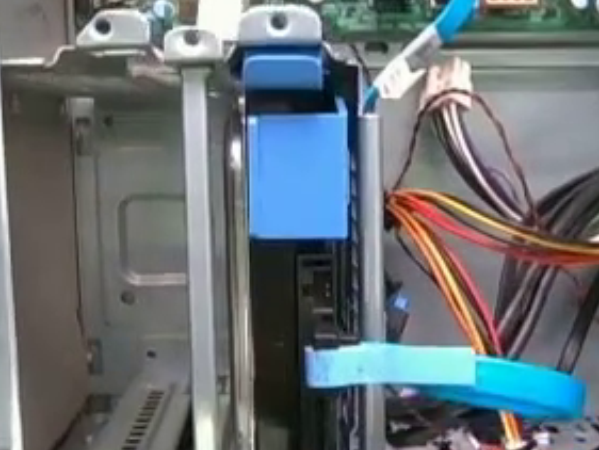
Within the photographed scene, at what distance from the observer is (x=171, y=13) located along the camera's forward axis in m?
0.310

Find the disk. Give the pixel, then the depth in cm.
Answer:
(299, 182), 18.0 cm

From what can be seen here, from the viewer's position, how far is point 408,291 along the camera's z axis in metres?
0.340

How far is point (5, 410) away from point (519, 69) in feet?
0.770

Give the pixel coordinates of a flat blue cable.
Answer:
(452, 382)

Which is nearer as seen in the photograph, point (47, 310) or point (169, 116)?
point (47, 310)

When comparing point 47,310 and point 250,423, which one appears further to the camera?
point 47,310

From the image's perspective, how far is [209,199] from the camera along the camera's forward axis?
0.186 metres

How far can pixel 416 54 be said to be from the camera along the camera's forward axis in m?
0.268

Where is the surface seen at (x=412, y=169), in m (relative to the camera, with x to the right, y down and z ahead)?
(0.045, -0.022, 0.335)

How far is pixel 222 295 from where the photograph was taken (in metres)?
0.191

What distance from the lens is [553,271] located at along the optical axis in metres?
0.287

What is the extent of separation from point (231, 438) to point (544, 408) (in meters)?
0.071

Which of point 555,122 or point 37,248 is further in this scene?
point 555,122

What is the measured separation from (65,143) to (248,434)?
167 millimetres

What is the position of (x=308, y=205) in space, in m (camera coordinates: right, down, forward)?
(0.002, -0.004, 0.181)

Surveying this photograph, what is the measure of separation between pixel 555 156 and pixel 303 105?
183mm

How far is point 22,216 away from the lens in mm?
256

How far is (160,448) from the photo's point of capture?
0.855 ft
